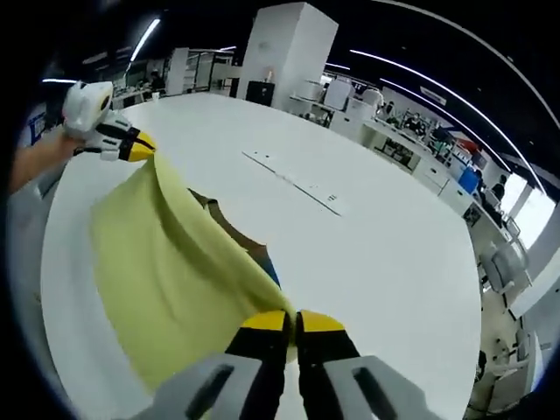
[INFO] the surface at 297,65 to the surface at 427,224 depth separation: 1.50 m
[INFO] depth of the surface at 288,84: 2.08 m
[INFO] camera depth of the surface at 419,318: 0.20 m
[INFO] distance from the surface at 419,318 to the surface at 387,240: 0.16 m
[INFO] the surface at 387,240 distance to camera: 0.32 m
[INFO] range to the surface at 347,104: 1.81 m
